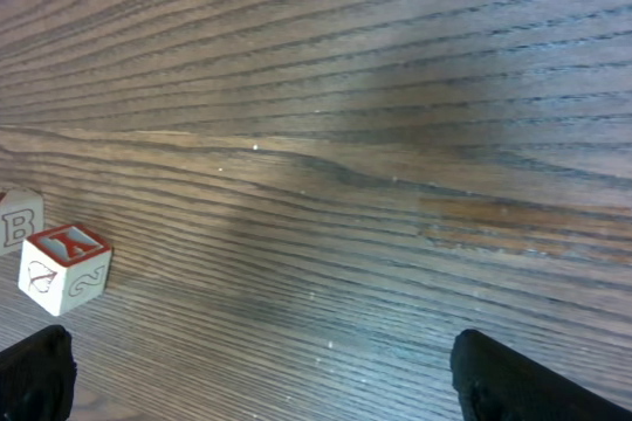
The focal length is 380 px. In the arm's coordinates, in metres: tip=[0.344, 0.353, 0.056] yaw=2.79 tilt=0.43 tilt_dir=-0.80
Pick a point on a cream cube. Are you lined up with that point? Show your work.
Cream cube: pixel (66, 259)
Going straight down, the gripper lands at: (331, 263)
Offset right in the image ≈ -0.121 m
Offset up in the image ≈ -0.009 m
Image right, in the arm's axes = (cos(yaw), sin(yaw)) = (cos(2.79), sin(2.79)) = (-0.939, 0.344)
Image up, in the arm's axes = (-sin(yaw), cos(yaw)) = (-0.344, -0.939)
Move = offset right * image right + offset up * image up = -0.121 * (-0.939, 0.344) + (-0.009) * (-0.344, -0.939) = (0.117, -0.033) m
Goal = tip + move = (0.344, 0.353) + (0.117, -0.033) = (0.461, 0.320) m
Distance to move = sqrt(0.117^2 + (-0.033)^2) = 0.122 m
Lined up (within 0.02 m)? 0.122 >= 0.02, so no
